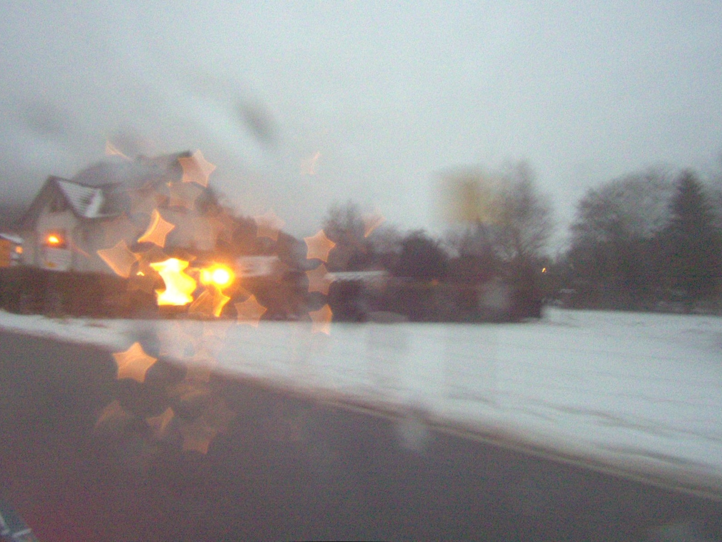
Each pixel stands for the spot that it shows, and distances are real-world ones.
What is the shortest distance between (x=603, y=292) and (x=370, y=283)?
103ft

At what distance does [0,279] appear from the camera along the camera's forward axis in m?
21.4

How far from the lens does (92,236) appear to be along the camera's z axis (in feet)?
98.7

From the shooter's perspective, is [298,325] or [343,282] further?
[343,282]

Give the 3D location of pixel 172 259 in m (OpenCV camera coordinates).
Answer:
(-12.85, -0.74, 30.17)

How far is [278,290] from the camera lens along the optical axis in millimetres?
26018

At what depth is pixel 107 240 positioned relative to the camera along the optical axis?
29525mm

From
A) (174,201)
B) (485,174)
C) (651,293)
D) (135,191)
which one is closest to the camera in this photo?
(485,174)

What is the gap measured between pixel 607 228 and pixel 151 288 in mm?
43947

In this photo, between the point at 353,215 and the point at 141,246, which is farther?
the point at 353,215

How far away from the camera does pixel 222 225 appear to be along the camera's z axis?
37.6m

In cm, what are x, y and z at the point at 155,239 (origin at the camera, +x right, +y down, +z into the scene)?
(-1527, -226, 3284)

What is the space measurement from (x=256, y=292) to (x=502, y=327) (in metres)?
14.3

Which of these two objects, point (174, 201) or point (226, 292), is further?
point (174, 201)

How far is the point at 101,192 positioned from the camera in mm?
32666

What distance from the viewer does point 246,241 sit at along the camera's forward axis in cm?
5163

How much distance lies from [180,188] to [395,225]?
1738cm

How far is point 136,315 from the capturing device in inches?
899

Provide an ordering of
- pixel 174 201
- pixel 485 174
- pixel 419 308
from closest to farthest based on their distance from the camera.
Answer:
pixel 485 174
pixel 419 308
pixel 174 201

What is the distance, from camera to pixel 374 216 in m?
36.8

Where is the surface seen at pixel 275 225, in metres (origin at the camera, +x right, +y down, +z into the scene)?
(-10.98, -5.65, 57.18)

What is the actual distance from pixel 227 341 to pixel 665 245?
41232 mm

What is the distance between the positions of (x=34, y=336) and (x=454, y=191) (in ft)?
36.6
